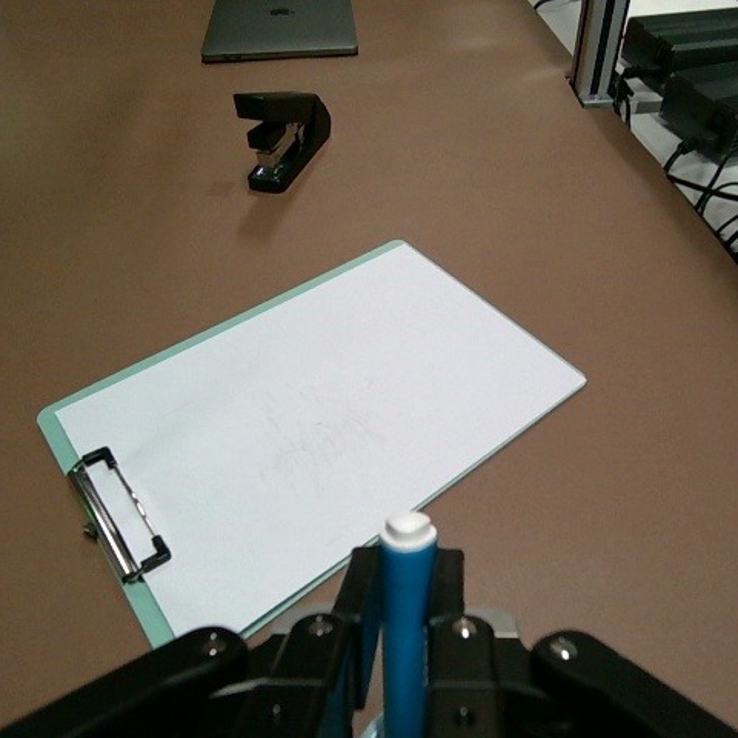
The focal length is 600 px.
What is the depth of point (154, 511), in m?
0.347
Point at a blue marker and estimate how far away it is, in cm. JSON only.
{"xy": [409, 534], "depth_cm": 14.6}
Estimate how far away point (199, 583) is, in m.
0.319
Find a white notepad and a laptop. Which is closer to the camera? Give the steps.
White notepad: pixel (317, 415), depth ~ 39.8 cm
Laptop: pixel (246, 29), depth ~ 85.5 cm
Comparison: 39.8 < 85.5
Closer: white notepad
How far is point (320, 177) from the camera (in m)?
0.607
